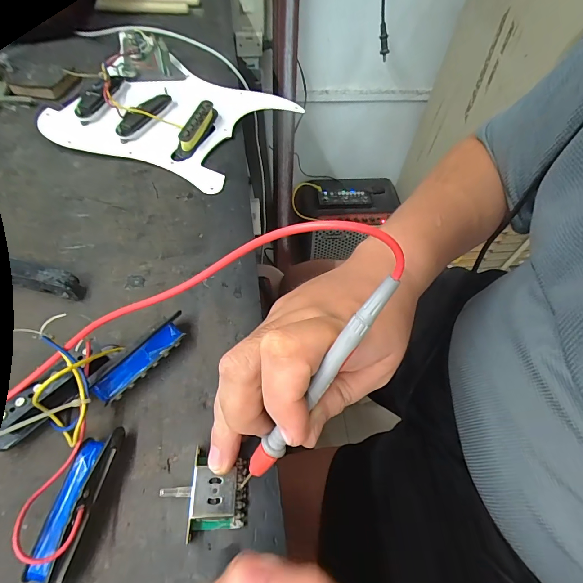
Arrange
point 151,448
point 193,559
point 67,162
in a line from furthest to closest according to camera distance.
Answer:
point 67,162, point 151,448, point 193,559

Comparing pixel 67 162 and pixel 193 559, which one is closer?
pixel 193 559

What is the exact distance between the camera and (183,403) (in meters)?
0.225

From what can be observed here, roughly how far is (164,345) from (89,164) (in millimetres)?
225

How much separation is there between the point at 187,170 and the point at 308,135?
703mm

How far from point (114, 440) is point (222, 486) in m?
0.069

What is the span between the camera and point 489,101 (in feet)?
2.303

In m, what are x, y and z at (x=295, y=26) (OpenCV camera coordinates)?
(0.008, -0.568, 0.736)

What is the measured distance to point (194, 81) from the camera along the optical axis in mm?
414

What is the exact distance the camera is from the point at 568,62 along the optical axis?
0.884ft

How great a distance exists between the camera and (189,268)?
284 mm

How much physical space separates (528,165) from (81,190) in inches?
15.98

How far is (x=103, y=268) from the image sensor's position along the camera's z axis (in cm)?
27.7

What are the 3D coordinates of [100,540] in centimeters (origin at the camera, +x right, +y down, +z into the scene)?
(-10.2, 13.3, 18.4)

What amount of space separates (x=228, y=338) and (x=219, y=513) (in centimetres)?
10.9

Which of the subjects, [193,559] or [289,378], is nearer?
[289,378]

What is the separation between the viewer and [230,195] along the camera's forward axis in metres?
0.334

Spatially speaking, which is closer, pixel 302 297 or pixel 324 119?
pixel 302 297

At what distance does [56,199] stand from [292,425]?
304 millimetres

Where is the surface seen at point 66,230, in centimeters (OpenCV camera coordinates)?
(-19.3, -5.3, 29.5)

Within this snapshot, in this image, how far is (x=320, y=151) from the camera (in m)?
1.023

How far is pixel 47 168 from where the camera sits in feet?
1.099

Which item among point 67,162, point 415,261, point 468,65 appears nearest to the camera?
point 415,261
